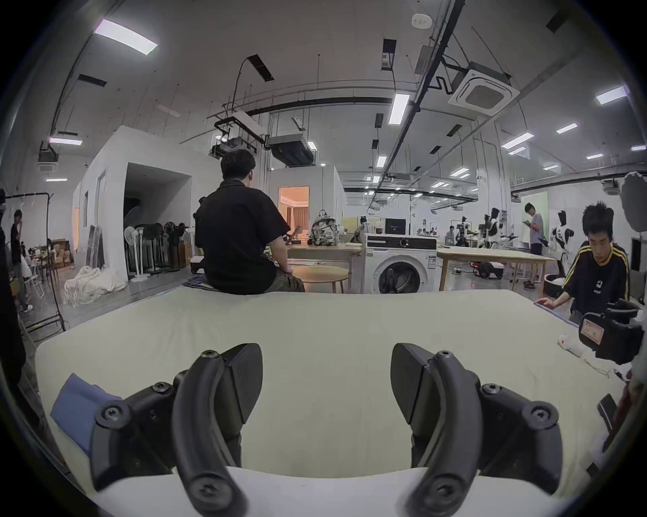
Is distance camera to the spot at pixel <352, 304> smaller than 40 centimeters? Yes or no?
No.
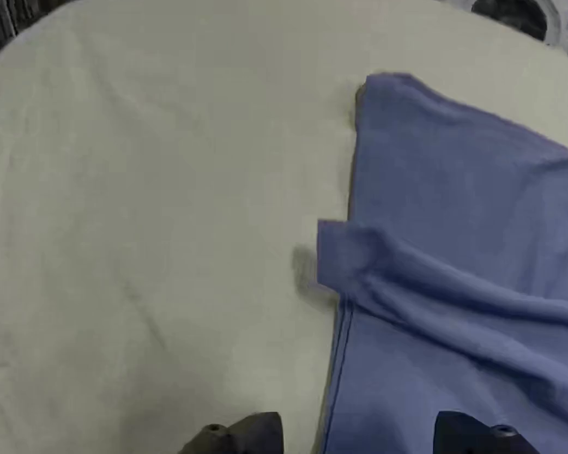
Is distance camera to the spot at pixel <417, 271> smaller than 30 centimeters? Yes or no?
Yes.
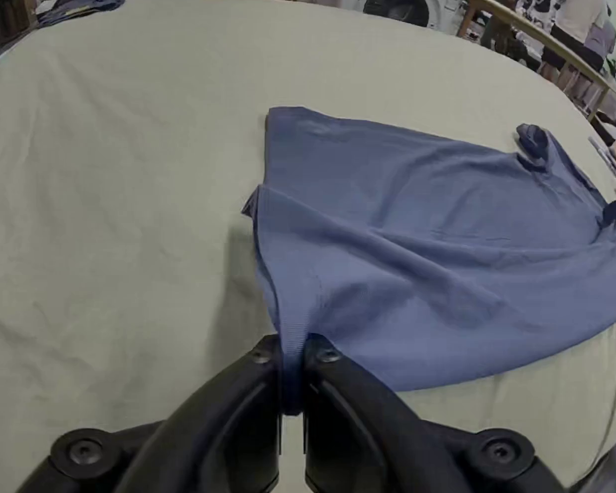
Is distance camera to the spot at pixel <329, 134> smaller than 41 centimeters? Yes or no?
Yes.
